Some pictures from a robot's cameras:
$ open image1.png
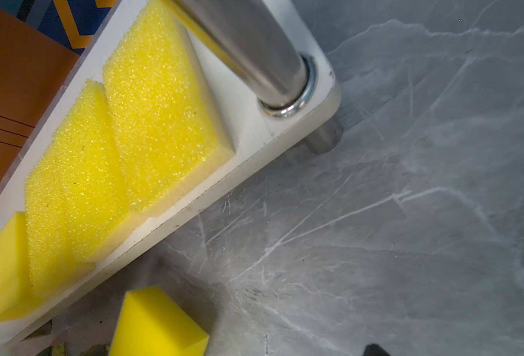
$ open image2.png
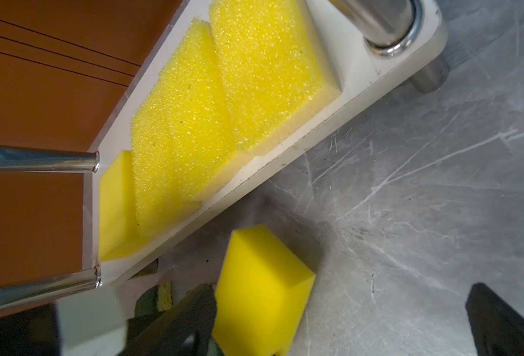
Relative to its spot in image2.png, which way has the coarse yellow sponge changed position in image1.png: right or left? Left.
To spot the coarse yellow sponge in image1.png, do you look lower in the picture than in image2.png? Yes.
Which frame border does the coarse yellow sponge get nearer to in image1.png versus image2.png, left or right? Left.
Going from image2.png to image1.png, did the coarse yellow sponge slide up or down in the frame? Down.
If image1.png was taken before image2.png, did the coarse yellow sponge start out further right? No.
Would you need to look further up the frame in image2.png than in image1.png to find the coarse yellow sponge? Yes.
